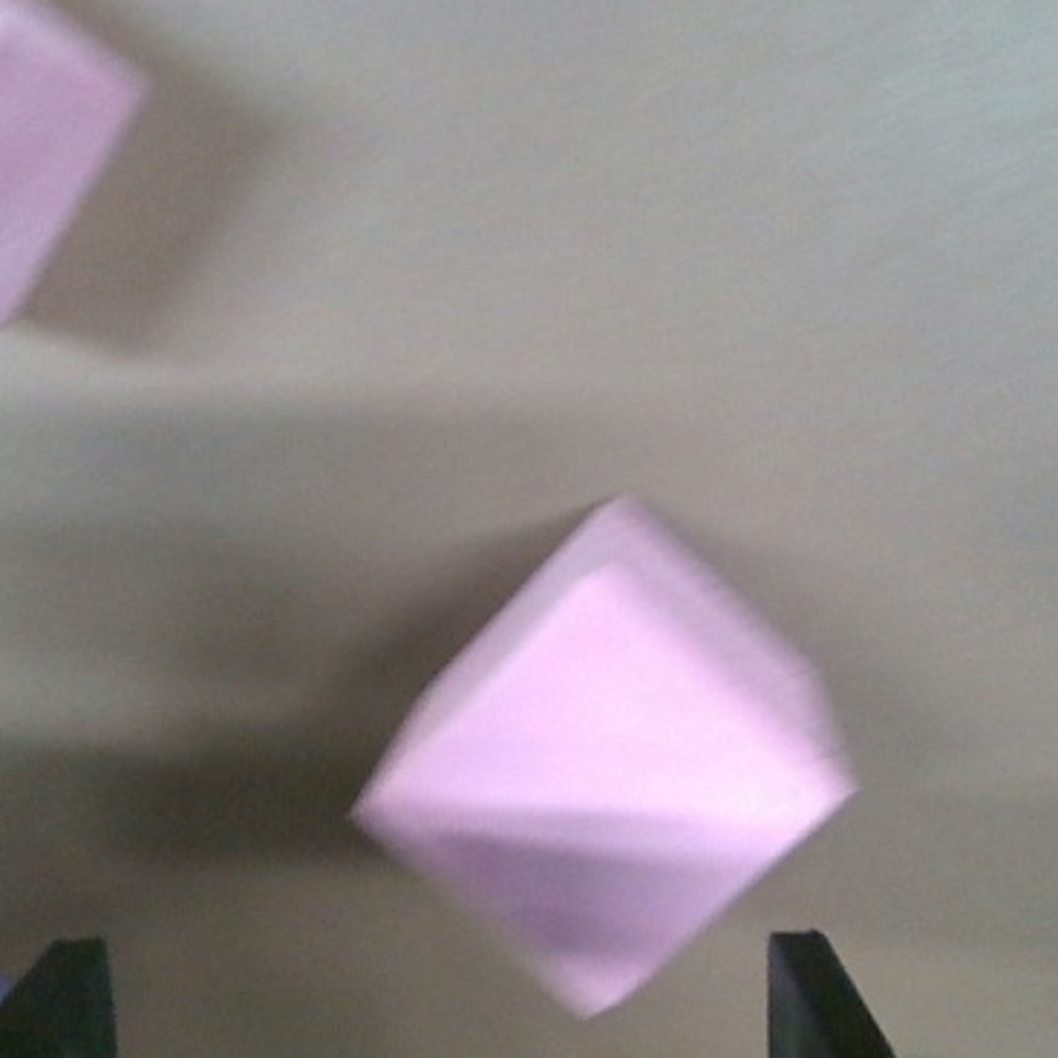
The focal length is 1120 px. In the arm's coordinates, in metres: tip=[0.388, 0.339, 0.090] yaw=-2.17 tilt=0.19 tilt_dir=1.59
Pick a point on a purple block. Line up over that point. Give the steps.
Purple block: pixel (621, 753)
Where the gripper would land: (481, 846)
Gap right in the image ≈ 0.024 m
Gap up in the image ≈ 0.018 m
Image right, in the arm's axes = (cos(yaw), sin(yaw)) = (cos(-2.17), sin(-2.17)) = (-0.564, -0.826)
Image up, in the arm's axes = (-sin(yaw), cos(yaw)) = (0.826, -0.564)
Move = gap right * image right + gap up * image up = 0.024 * (-0.564, -0.826) + 0.018 * (0.826, -0.564) = (0.001, -0.030) m
Goal = tip + move = (0.388, 0.339) + (0.001, -0.030) = (0.389, 0.309) m
Length of the move = sqrt(0.001^2 + (-0.030)^2) = 0.030 m
Lined up already (within 0.02 m)? 0.030 >= 0.02, so no
